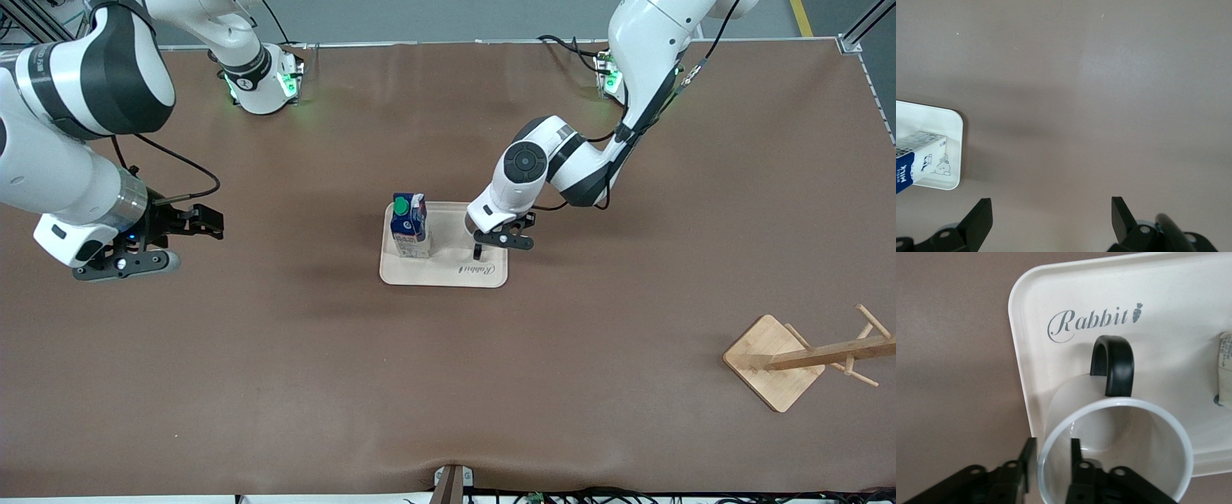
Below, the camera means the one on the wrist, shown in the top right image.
How far is the milk located at x=917, y=158 from the end of the gripper fingers?
(A) 38.9 cm
(B) 25.5 cm
(C) 59.3 cm
(D) 16.7 cm
(A)
